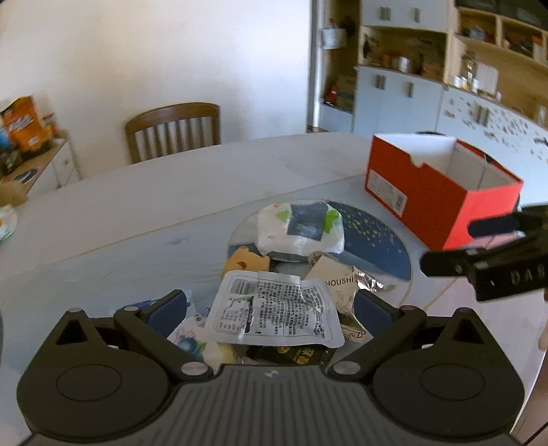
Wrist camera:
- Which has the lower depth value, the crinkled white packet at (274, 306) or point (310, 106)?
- the crinkled white packet at (274, 306)
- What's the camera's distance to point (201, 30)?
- 93.1 cm
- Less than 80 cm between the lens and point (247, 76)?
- no
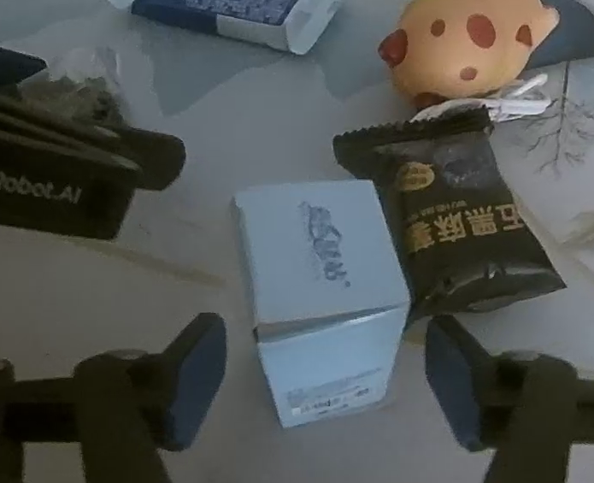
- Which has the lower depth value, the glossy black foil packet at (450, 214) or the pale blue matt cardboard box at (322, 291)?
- the pale blue matt cardboard box
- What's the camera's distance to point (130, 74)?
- 25.8 cm
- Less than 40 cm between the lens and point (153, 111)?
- yes
